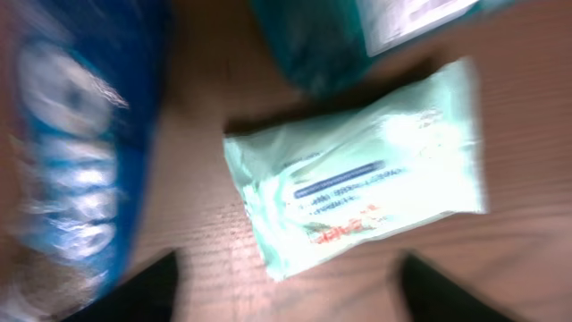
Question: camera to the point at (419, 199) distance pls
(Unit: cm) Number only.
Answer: 16.1

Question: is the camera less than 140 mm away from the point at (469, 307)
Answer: Yes

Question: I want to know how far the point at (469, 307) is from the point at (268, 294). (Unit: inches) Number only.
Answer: 5.9

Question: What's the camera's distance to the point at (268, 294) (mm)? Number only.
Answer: 189

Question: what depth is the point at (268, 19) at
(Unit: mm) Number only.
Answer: 131

